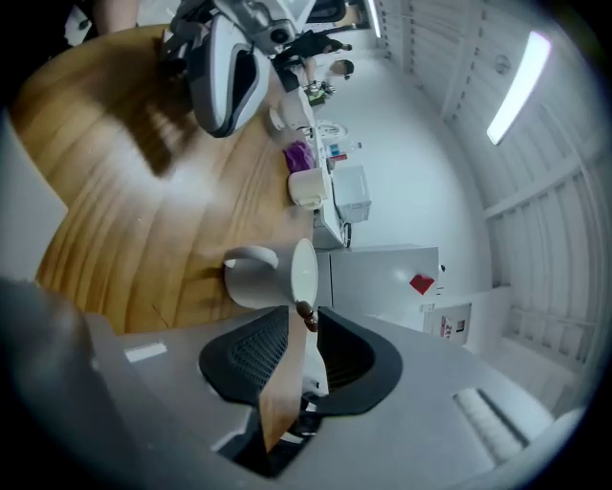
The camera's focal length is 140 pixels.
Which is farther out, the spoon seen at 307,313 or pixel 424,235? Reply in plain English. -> Of the spoon seen at 307,313 and pixel 424,235, the one with the larger depth is pixel 424,235.
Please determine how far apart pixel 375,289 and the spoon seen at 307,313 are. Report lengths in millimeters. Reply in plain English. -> The segment joining pixel 375,289 and the spoon seen at 307,313 has a length of 1029 mm.
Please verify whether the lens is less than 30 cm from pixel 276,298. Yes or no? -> yes
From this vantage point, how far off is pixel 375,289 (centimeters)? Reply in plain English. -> Pixel 375,289 sits 95.3 cm from the camera.
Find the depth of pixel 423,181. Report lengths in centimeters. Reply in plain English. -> From the lens, pixel 423,181 is about 131.9 cm away.
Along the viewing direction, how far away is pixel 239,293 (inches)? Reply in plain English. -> The distance between the lens and pixel 239,293 is 5.7 in.
